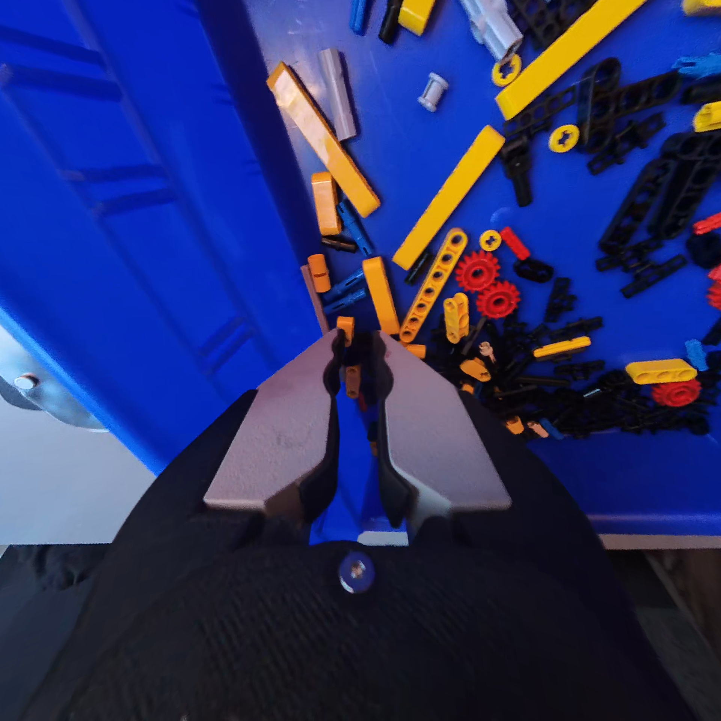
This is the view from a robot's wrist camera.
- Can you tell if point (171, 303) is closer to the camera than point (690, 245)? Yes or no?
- yes
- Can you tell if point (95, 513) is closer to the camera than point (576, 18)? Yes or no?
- no
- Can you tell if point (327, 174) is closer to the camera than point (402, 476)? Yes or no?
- no
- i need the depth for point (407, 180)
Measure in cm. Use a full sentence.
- Point (407, 180) appears at a camera distance of 12 centimetres.
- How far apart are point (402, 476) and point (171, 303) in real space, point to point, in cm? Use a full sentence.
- The distance of point (402, 476) from point (171, 303) is about 8 centimetres.
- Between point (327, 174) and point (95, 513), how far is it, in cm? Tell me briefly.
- Straight-line distance, point (95, 513) to point (327, 174): 51 centimetres.
